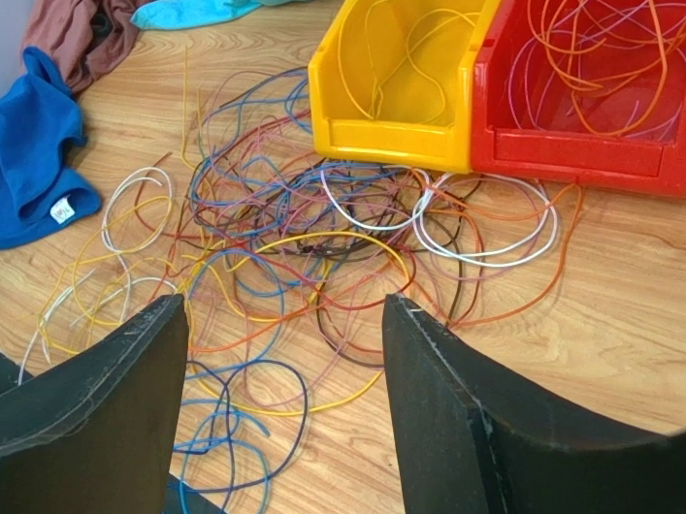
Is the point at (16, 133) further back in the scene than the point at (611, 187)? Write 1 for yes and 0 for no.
1
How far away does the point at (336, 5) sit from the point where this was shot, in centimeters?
60.1
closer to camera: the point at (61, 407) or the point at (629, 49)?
point at (61, 407)
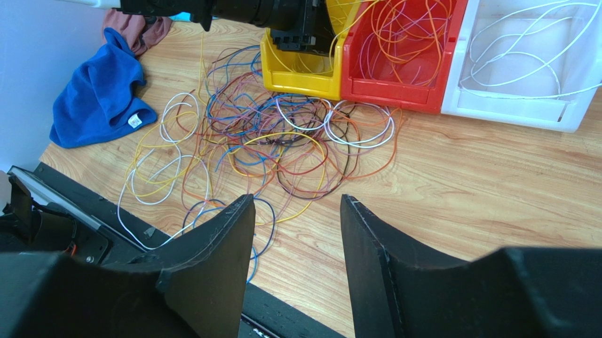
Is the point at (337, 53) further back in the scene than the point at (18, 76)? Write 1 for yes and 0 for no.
0
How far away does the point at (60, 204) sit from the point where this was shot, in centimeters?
55.6
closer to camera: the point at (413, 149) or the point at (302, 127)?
point at (413, 149)
